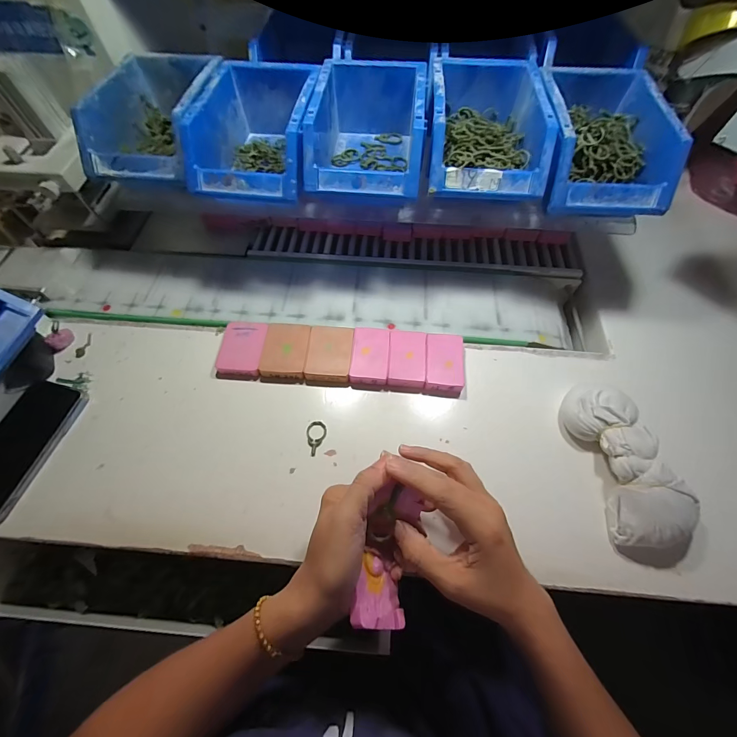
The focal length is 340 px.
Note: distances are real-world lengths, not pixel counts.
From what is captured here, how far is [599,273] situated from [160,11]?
74.4cm

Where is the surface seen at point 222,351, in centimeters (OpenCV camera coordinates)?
(-18.1, -2.1, 41.6)

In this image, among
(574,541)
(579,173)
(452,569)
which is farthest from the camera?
(579,173)

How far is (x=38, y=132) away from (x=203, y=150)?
0.276m

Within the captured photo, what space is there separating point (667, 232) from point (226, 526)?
30.09 inches

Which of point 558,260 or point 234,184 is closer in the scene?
point 234,184

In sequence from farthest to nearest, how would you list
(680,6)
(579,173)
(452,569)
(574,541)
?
(680,6) > (579,173) > (574,541) > (452,569)

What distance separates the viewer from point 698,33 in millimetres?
446

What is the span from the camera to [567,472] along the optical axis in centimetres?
36.7

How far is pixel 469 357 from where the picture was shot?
0.427m

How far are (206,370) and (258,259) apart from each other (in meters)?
0.191

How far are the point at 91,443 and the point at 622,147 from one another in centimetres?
66.4

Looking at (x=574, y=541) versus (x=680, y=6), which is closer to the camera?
(x=574, y=541)

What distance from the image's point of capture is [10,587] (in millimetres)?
377

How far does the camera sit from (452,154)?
1.220ft

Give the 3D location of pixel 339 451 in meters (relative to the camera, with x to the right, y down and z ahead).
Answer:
(-0.032, 0.090, 0.367)

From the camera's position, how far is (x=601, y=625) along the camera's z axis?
804 millimetres

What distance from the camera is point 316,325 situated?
43.1cm

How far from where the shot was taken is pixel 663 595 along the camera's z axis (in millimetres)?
311

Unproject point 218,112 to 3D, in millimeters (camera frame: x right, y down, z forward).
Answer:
(-173, -295, 389)

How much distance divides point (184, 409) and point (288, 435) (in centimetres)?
13.1

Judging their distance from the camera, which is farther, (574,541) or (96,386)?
(96,386)

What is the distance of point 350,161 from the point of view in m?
0.432
